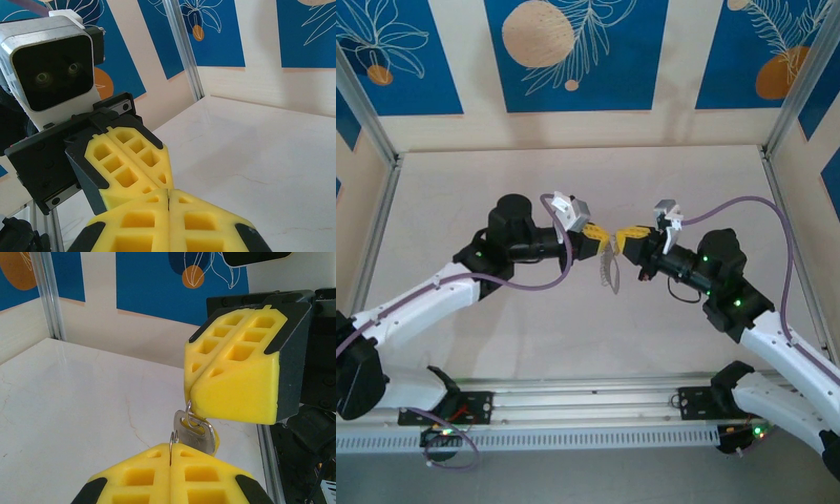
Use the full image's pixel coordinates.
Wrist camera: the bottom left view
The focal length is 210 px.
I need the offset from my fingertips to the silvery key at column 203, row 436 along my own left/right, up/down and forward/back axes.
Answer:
It needs 0.6 inches right, 0.2 inches up and 0.2 inches forward.
